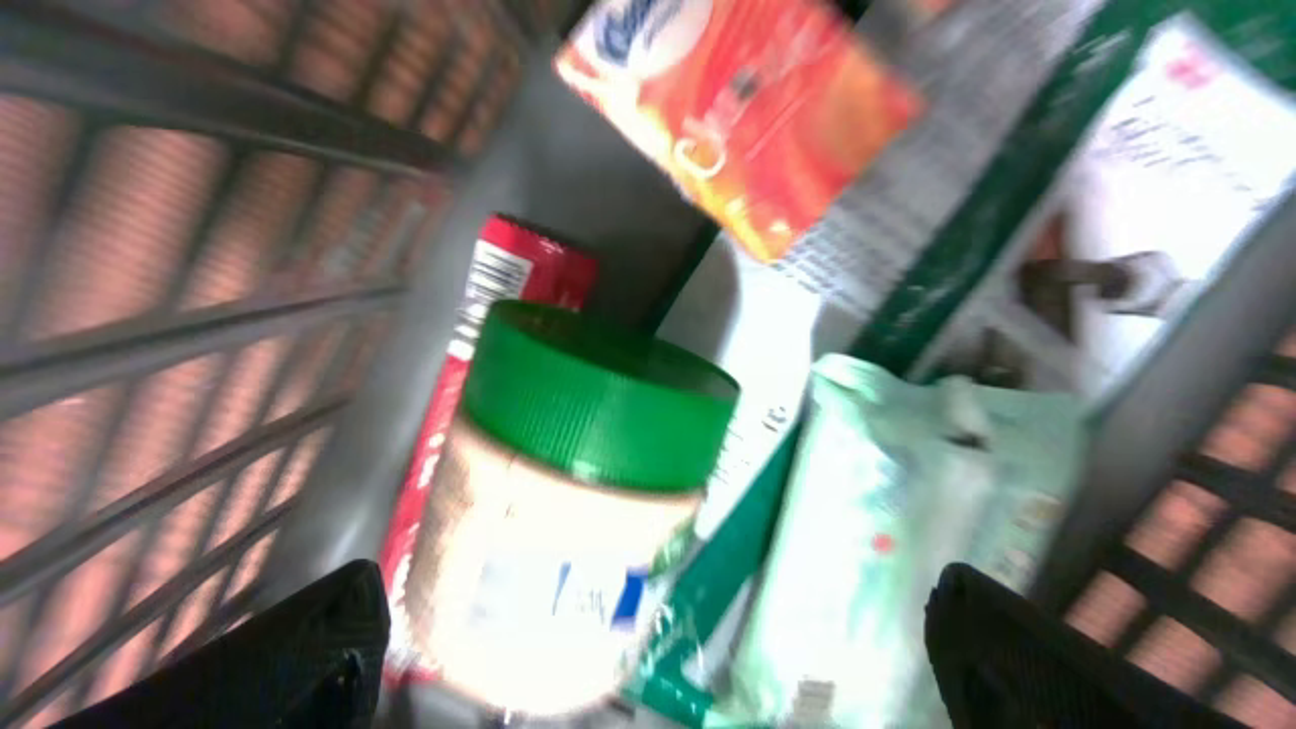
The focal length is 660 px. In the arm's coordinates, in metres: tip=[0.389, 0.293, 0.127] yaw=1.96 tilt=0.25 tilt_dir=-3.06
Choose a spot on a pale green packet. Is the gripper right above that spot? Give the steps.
Pale green packet: pixel (934, 468)
Spot straight below the gripper: (633, 478)
Offset right in the picture: about 0.083 m
Offset up in the picture: about -0.011 m
Picture right, in the arm's axes = (cos(yaw), sin(yaw)) = (cos(1.96), sin(1.96)) = (-0.379, 0.925)
Picture up, in the arm's axes = (-sin(yaw), cos(yaw)) = (-0.925, -0.379)
Move = offset right * picture right + offset up * picture up = 0.083 * (-0.379, 0.925) + (-0.011) * (-0.925, -0.379) = (-0.021, 0.081) m
New position = tip + move = (0.389, 0.293) + (-0.021, 0.081) = (0.368, 0.374) m
Length of the move = sqrt((-0.021)^2 + 0.081^2) = 0.084 m
Lined up (within 0.02 m)? 0.084 >= 0.02, so no
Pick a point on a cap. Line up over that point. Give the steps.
Cap: pixel (592, 395)
Spot straight below the gripper: (633, 478)
Offset right in the picture: about -0.008 m
Offset up in the picture: about 0.017 m
Picture right, in the arm's axes = (cos(yaw), sin(yaw)) = (cos(1.96), sin(1.96)) = (-0.379, 0.925)
Picture up, in the arm's axes = (-sin(yaw), cos(yaw)) = (-0.925, -0.379)
Move = offset right * picture right + offset up * picture up = -0.008 * (-0.379, 0.925) + 0.017 * (-0.925, -0.379) = (-0.013, -0.014) m
New position = tip + move = (0.389, 0.293) + (-0.013, -0.014) = (0.376, 0.279) m
Length of the move = sqrt((-0.013)^2 + (-0.014)^2) = 0.019 m
Lined up before moving (within 0.02 m)? 0.019 < 0.02, so yes
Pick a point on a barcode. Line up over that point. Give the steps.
Barcode: pixel (501, 270)
Spot straight below the gripper: (633, 478)
Offset right in the picture: about -0.034 m
Offset up in the picture: about 0.039 m
Picture right, in the arm's axes = (cos(yaw), sin(yaw)) = (cos(1.96), sin(1.96)) = (-0.379, 0.925)
Picture up, in the arm's axes = (-sin(yaw), cos(yaw)) = (-0.925, -0.379)
Move = offset right * picture right + offset up * picture up = -0.034 * (-0.379, 0.925) + 0.039 * (-0.925, -0.379) = (-0.023, -0.046) m
New position = tip + move = (0.389, 0.293) + (-0.023, -0.046) = (0.366, 0.247) m
Length of the move = sqrt((-0.023)^2 + (-0.046)^2) = 0.051 m
Lined up before moving (within 0.02 m)? 0.051 >= 0.02, so no
